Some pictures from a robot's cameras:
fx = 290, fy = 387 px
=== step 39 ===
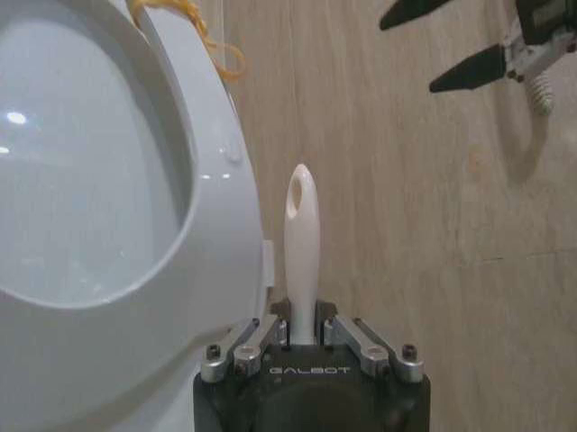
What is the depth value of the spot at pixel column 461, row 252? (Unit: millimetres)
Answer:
512 mm
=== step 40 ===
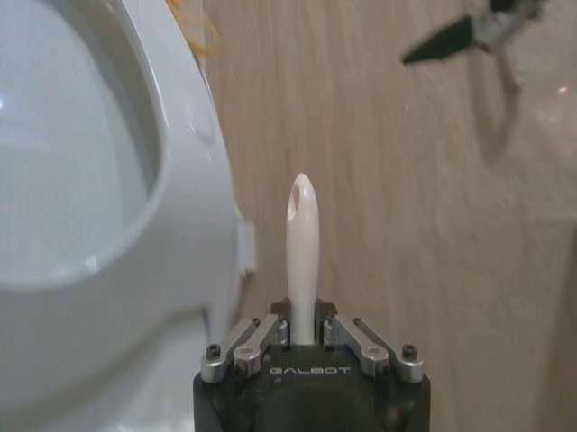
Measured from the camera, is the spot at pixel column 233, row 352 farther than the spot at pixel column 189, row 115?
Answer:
nope
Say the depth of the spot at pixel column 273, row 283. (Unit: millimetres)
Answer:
713 mm
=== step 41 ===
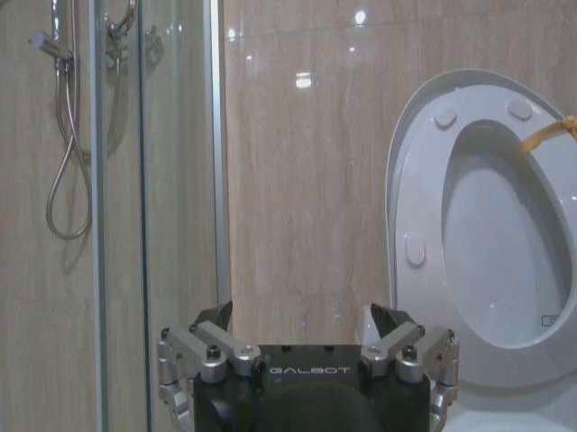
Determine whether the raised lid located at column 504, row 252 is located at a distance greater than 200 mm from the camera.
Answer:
yep
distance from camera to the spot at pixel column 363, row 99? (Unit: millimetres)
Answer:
877 mm
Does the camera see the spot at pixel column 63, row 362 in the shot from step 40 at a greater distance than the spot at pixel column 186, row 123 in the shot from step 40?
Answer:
nope
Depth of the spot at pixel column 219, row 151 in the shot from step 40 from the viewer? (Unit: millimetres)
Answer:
346 mm
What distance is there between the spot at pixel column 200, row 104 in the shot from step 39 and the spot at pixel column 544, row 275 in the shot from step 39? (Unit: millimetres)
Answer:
530 mm
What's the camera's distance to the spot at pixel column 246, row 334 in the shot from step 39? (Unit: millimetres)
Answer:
145 mm
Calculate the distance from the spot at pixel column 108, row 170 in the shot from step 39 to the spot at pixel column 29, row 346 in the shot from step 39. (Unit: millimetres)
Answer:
165 mm
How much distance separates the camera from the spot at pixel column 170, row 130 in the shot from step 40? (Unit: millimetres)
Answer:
303 mm
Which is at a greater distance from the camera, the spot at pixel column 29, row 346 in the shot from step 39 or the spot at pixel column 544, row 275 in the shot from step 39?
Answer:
the spot at pixel column 544, row 275 in the shot from step 39
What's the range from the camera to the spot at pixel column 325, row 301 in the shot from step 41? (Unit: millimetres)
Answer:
862 mm
